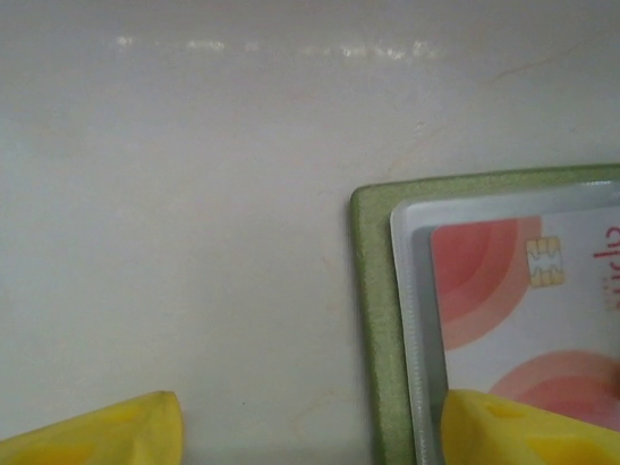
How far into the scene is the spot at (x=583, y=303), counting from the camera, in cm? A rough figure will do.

It's about 10 cm away.

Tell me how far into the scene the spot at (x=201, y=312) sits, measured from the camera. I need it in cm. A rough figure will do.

It's roughly 10 cm from the lens.

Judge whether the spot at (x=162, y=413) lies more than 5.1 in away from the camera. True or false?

false

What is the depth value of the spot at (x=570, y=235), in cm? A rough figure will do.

Roughly 10 cm.

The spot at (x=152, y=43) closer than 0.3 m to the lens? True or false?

true

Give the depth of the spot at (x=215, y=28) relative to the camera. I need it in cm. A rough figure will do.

Its depth is about 11 cm.

